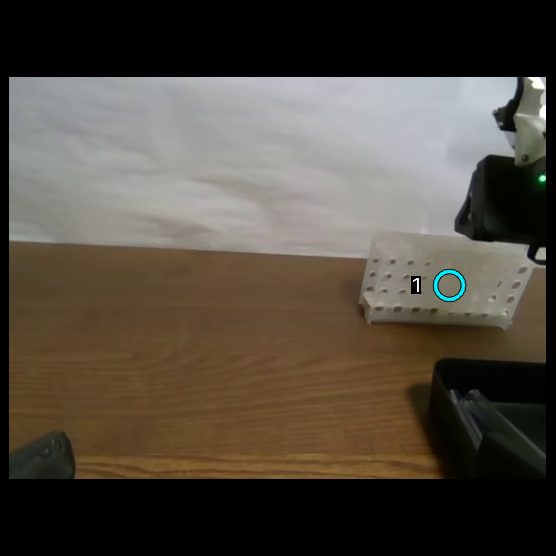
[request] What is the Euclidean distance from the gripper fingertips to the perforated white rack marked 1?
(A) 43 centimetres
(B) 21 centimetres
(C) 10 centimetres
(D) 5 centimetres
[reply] A
